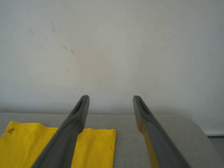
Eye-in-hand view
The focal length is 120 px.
Depth reading at pixel (80, 108)? I need it in cm. No need to be exact. Tell me briefly.
=> Close to 9 cm.
What's the depth to pixel (221, 7)? I need it in cm. No need to be exact. Tell me briefly.
=> 25 cm, roughly.
Compute the depth of the pale wall near (112, 46) in camera coordinates. I need it in cm. No need to be exact. Tell me briefly.
=> I'd say 32 cm.
